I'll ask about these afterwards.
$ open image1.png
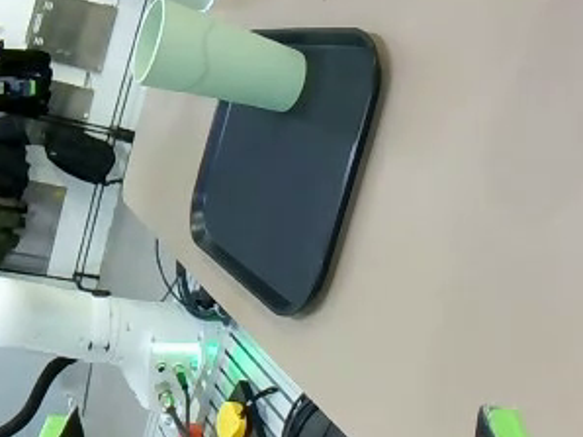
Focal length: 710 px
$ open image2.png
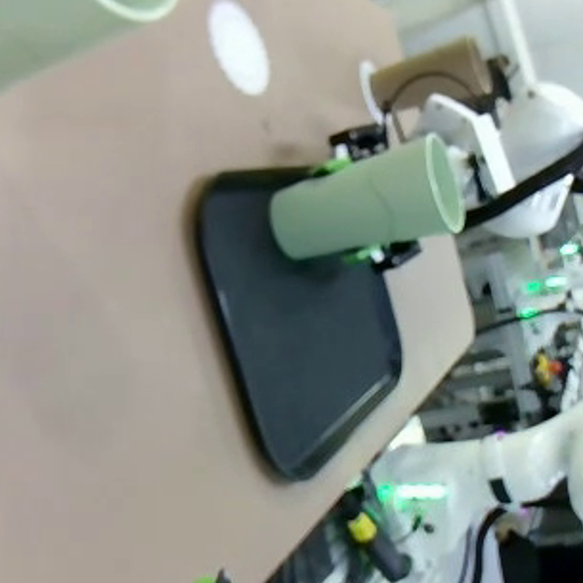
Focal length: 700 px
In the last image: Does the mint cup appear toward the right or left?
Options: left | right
right
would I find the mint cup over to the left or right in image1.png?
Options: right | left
left
